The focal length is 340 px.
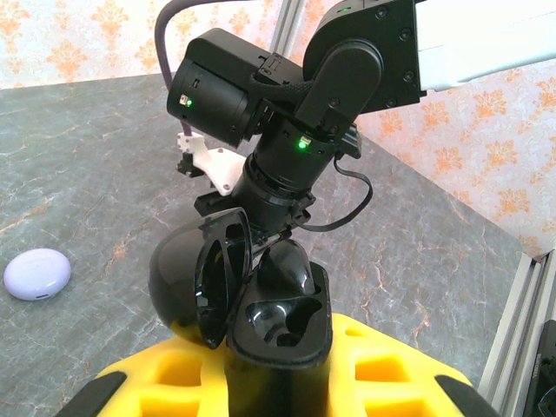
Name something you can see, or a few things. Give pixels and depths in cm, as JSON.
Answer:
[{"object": "closed lavender round case", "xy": [36, 274], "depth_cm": 29.2}, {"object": "open black charging case", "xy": [280, 323], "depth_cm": 7.5}, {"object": "black earbud", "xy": [283, 266], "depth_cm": 8.1}]

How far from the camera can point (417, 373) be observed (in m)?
0.06

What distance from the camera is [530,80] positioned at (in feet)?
1.85

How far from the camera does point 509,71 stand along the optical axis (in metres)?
0.58

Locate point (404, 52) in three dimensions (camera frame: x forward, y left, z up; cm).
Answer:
(18.7, -7.2, 8.6)

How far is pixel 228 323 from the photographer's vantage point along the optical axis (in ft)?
0.23

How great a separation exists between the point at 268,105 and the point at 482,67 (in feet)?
0.42

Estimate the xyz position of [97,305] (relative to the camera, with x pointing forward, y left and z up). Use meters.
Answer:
(0.308, 0.160, -0.087)

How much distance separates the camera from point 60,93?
0.52 metres

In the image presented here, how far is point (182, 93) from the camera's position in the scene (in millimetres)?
235

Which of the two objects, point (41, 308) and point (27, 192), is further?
point (27, 192)

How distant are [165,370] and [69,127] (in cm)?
50.5

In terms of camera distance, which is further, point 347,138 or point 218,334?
point 347,138

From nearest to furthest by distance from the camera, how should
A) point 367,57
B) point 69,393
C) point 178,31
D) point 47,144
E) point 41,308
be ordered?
point 367,57 < point 69,393 < point 41,308 < point 47,144 < point 178,31

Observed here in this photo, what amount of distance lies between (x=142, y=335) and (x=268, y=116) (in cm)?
21.8

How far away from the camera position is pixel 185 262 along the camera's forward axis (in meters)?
0.06

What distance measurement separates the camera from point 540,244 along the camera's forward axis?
2.084 feet

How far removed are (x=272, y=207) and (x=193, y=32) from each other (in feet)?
1.80
